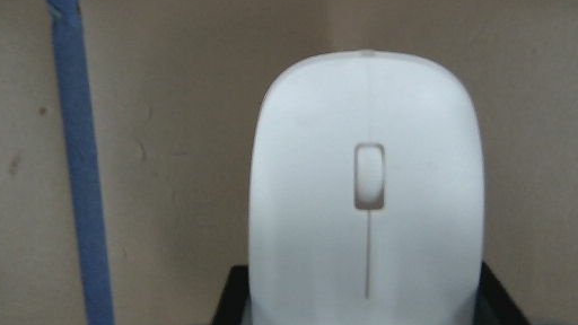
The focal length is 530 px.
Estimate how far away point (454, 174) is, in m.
0.14
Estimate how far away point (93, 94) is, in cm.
16.8
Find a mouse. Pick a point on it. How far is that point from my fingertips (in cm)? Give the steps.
Where the fingertips would meet: pixel (357, 289), depth ≈ 16.0 cm
Mouse: pixel (367, 201), depth ≈ 13.4 cm
Ahead = object depth - fingertip depth = 13.4 - 16.0 = -2.6 cm
Right of the fingertips ≈ 0.1 cm
Down from the fingertips ≈ -3.2 cm
Distance = sqrt(ahead^2 + right^2 + down^2) = sqrt((-2.6)^2 + 0.1^2 + (-3.2)^2) = 4.1 cm
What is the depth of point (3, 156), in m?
0.17
